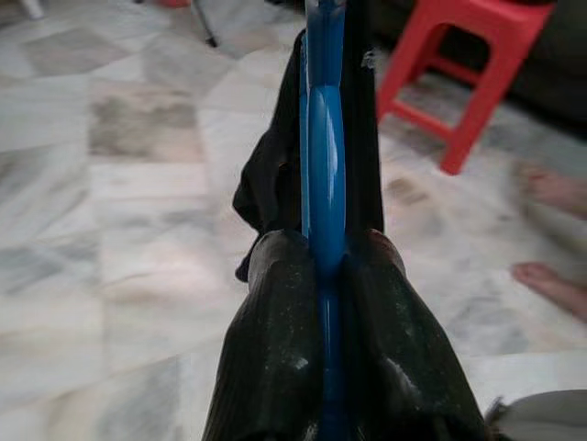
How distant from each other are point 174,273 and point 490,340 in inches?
28.92

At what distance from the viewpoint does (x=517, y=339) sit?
0.856 metres

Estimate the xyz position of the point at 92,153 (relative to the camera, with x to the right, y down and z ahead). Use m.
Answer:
(-0.537, -0.177, 0.963)

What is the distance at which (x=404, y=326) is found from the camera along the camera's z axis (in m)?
0.060

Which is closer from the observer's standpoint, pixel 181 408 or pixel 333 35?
pixel 333 35

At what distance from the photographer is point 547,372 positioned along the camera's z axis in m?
0.820

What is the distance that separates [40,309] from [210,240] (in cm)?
37.7

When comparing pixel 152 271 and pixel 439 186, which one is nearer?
pixel 152 271

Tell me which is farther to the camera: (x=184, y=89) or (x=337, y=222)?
(x=184, y=89)

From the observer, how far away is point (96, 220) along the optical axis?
2.869ft

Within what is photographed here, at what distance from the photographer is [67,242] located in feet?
2.770

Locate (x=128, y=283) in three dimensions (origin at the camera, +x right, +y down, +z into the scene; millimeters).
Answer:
(-373, 135, 816)

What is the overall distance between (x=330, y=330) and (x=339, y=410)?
1.5 centimetres

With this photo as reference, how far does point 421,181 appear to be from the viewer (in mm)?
1089

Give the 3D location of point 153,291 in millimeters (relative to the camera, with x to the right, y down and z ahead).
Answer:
(-317, 153, 813)

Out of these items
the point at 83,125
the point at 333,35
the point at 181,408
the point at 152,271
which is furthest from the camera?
the point at 83,125

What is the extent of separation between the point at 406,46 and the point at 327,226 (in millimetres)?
1031

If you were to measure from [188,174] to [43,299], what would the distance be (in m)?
0.427

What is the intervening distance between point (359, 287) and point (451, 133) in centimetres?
109.3

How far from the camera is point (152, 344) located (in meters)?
0.758

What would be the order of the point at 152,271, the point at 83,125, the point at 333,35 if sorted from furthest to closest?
the point at 83,125
the point at 152,271
the point at 333,35

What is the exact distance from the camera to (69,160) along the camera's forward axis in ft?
3.097

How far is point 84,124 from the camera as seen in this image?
3.305 ft
